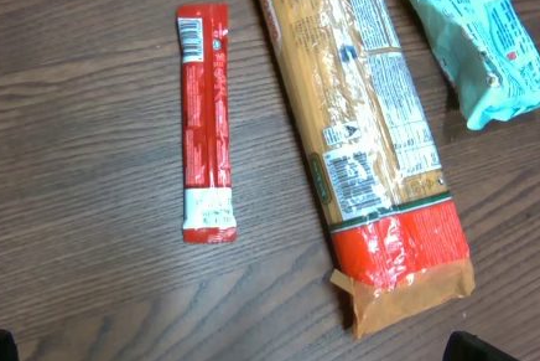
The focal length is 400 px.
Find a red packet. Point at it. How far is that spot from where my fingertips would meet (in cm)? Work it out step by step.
Where the fingertips would meet: at (220, 353), depth ≈ 9.5 cm
Red packet: at (211, 223), depth ≈ 25.0 cm
Ahead = object depth − fingertip depth = 25.0 − 9.5 = 15.5 cm
Right of the fingertips ≈ -0.7 cm
Down from the fingertips ≈ -2.6 cm
Total distance = √(ahead² + right² + down²) = √(15.5² + (-0.7)² + (-2.6)²) = 15.7 cm
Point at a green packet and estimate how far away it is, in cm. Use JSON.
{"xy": [486, 52], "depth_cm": 26.5}
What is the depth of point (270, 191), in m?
0.266
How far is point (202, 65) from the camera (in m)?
0.259
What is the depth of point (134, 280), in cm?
24.6
